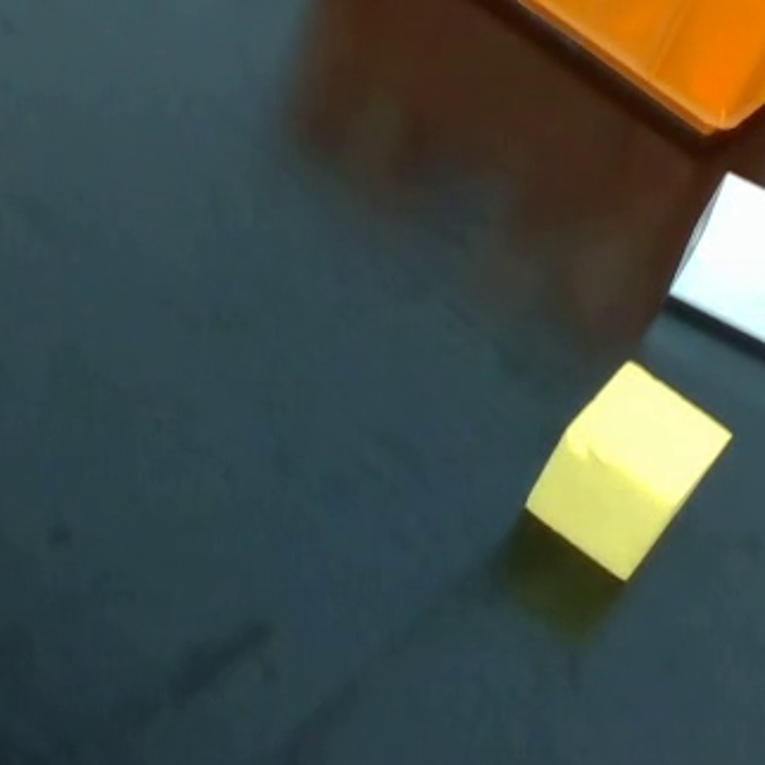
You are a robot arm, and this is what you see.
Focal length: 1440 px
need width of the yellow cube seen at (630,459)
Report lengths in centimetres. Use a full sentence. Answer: The width of the yellow cube seen at (630,459) is 4 centimetres.
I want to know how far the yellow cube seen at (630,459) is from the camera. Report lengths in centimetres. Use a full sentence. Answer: From where the picture was taken, the yellow cube seen at (630,459) is about 38 centimetres away.
